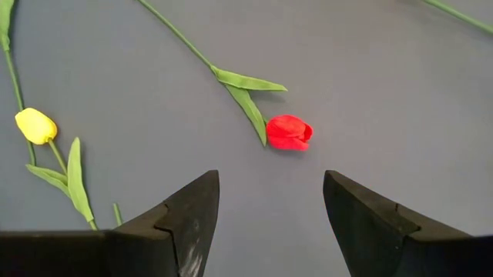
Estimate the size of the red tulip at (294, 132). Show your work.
Real span ≈ 4.5 cm
Endpoints: (266, 131), (312, 133)
Span in pixels = sqrt((312 - 266)^2 + (133 - 131)^2) = 46 px
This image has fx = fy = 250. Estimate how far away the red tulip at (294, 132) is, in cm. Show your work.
Distance = focal length * real span / span in pixels = 250 * 4.5 / 46 = 24.5 cm
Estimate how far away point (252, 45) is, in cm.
30.0
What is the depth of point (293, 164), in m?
0.268
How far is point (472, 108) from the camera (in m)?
0.246
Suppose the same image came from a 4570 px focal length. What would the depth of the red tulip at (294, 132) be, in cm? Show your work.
Distance = focal length * real span / span in pixels = 4570 * 4.5 / 46 = 447.1 cm
